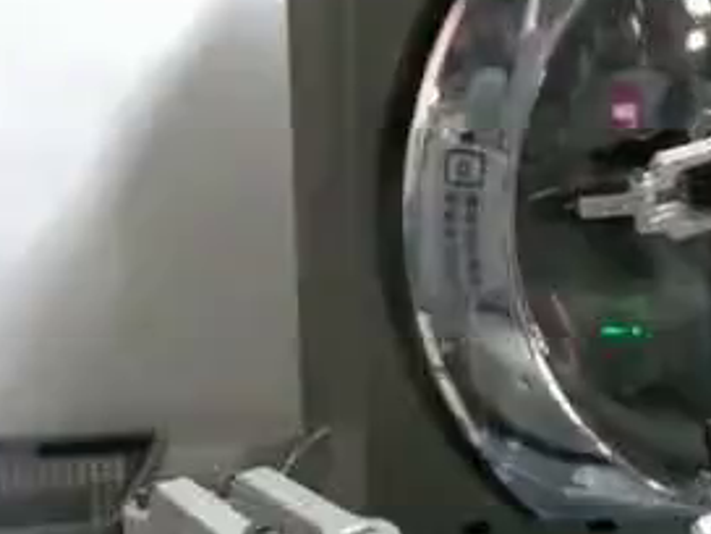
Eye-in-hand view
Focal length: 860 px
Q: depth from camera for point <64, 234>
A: The depth is 1299 millimeters.
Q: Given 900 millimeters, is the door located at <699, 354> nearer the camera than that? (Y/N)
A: Y
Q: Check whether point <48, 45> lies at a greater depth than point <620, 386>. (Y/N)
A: Y
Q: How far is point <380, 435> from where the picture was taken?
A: It's about 584 millimeters away.
